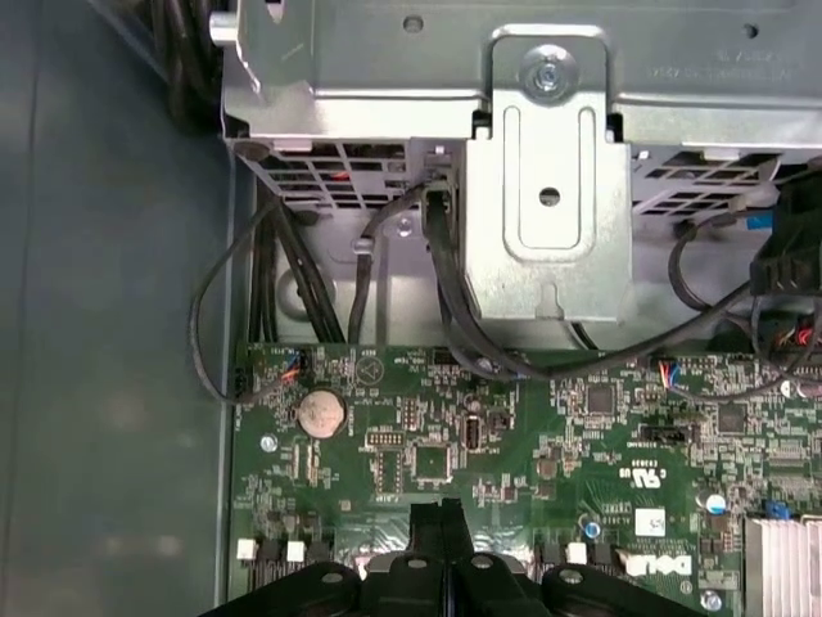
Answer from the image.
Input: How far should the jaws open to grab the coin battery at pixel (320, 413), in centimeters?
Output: To fit around the coin battery at pixel (320, 413), the fingers should spread 2.2 centimeters.
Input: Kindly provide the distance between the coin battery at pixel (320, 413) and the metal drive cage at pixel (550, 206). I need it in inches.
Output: From the coin battery at pixel (320, 413) to the metal drive cage at pixel (550, 206) it is 5.1 inches.
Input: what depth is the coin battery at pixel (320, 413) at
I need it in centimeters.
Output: The distance from the camera to the coin battery at pixel (320, 413) is 22.0 centimeters.
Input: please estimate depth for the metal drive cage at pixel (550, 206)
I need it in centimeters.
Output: The depth of the metal drive cage at pixel (550, 206) is 14.8 centimeters.
